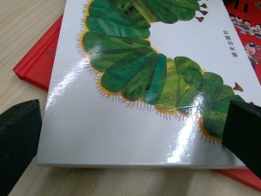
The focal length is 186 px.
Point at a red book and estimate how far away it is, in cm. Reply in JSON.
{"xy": [38, 58], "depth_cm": 12.7}
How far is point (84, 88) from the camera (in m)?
0.094
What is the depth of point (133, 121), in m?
0.096
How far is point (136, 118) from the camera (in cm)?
9.7
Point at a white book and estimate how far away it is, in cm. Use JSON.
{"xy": [127, 114], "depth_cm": 9.7}
